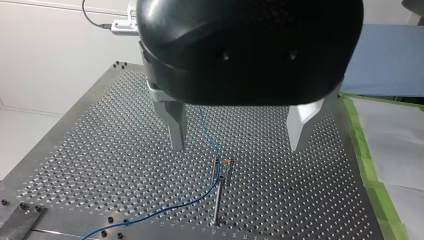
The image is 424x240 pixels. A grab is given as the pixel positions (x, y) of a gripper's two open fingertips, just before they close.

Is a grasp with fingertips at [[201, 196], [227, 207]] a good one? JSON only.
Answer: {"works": false, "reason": "misses"}

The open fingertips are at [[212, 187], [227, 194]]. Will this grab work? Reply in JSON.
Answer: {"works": true}

